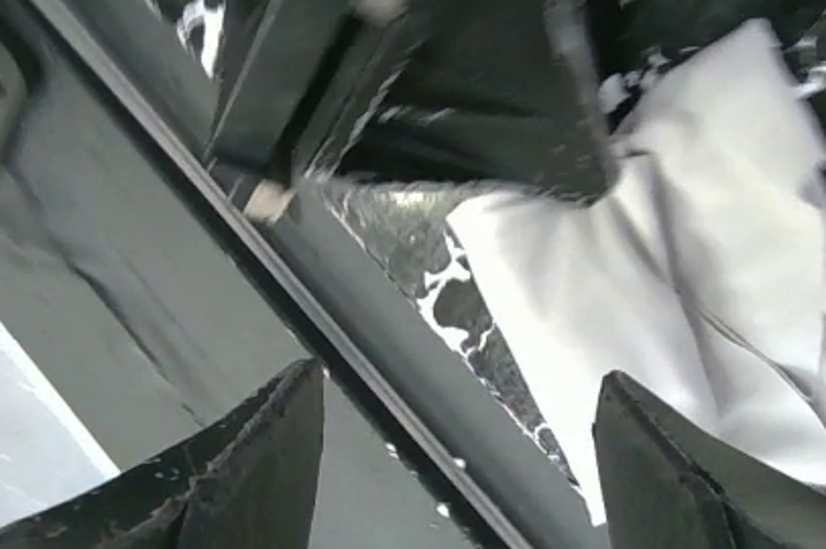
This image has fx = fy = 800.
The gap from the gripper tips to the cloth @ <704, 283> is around 9.1 centimetres.
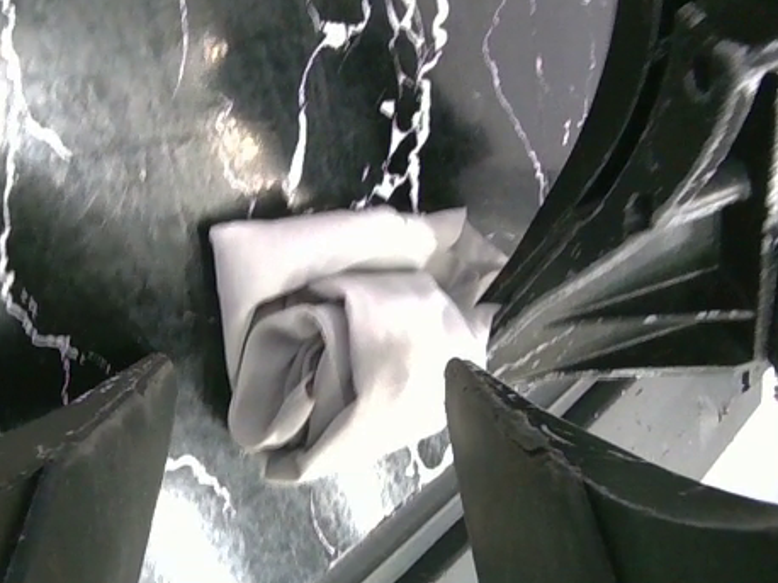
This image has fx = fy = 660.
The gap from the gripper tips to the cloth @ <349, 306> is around 2.1 centimetres.
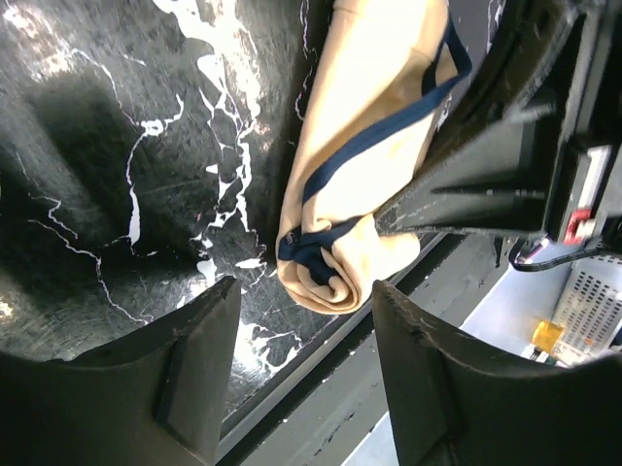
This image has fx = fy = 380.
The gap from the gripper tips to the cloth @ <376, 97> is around 8.2 centimetres.
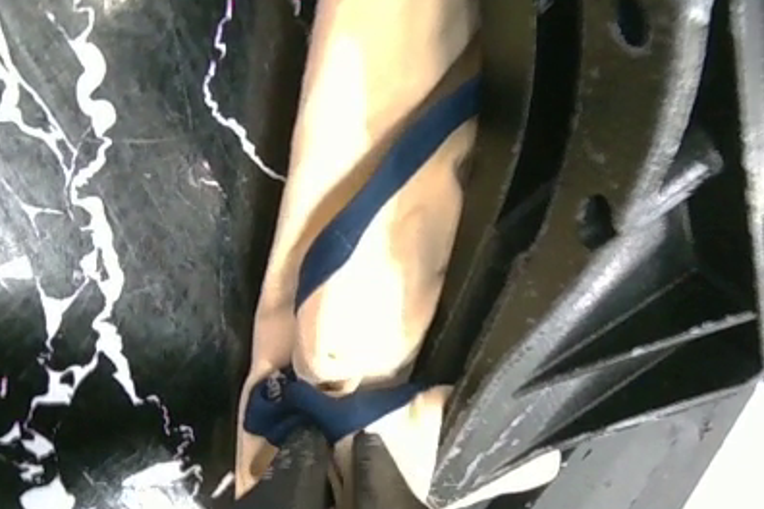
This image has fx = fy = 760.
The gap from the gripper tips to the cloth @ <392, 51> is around 7.6 centimetres.
